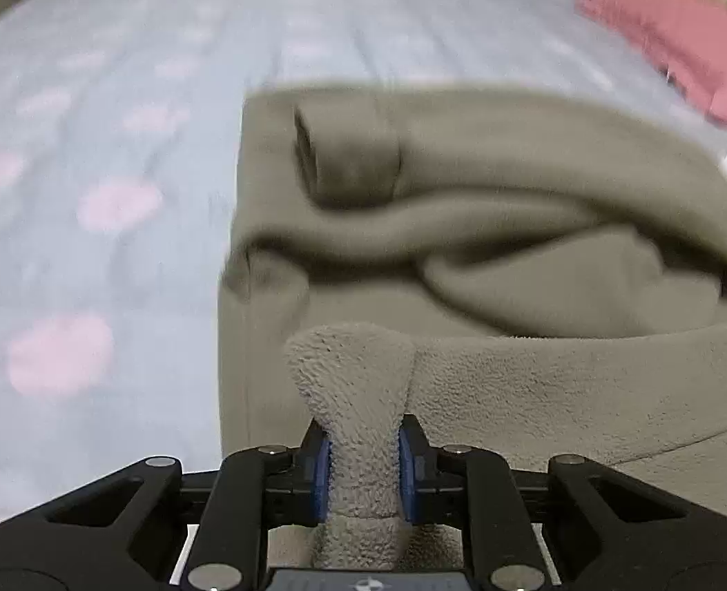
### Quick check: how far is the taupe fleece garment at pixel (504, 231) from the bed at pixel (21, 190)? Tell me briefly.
Looks like 16.2 inches.

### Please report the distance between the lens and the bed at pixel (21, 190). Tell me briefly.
I'd say 15.2 inches.

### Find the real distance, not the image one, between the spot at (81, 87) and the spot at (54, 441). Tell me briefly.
About 19.2 inches.

